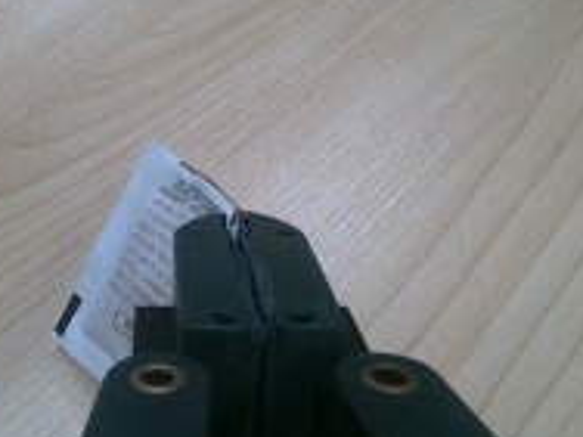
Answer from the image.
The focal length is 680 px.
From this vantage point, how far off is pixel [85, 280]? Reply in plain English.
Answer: The camera is separated from pixel [85, 280] by 14.0 cm.
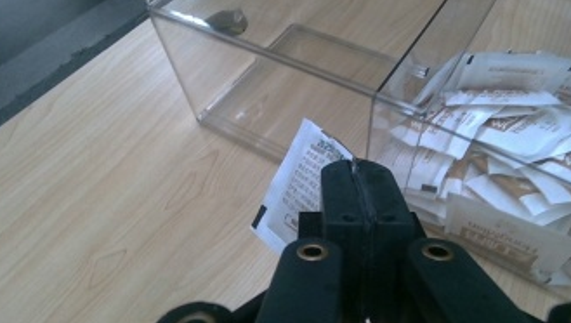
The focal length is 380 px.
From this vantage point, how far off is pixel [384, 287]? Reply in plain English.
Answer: The camera is separated from pixel [384, 287] by 8.0 cm.
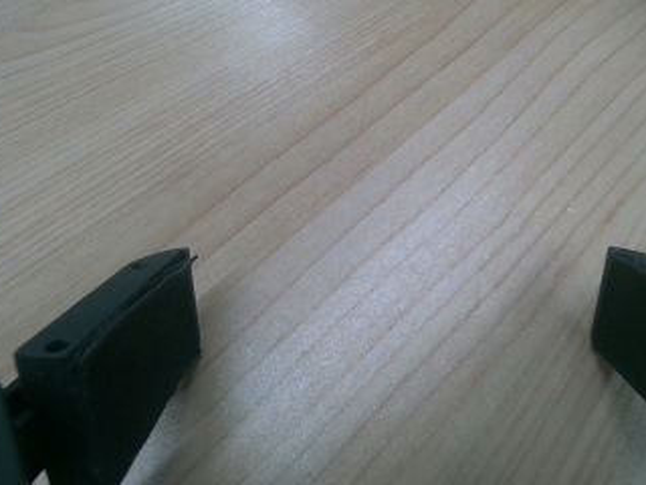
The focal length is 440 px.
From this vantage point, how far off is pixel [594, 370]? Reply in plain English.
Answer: The camera is separated from pixel [594, 370] by 9.1 cm.
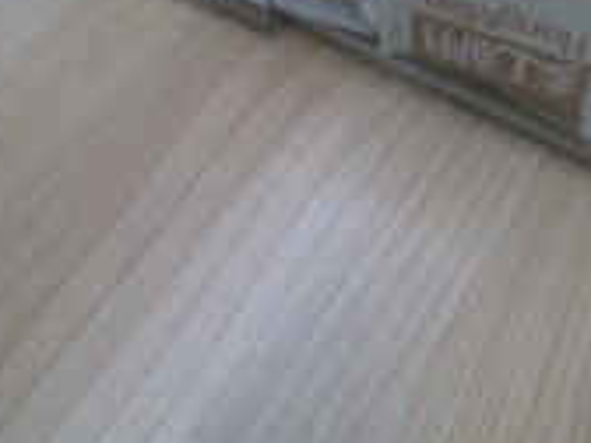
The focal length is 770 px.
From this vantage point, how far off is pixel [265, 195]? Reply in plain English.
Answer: The camera is separated from pixel [265, 195] by 19.3 cm.
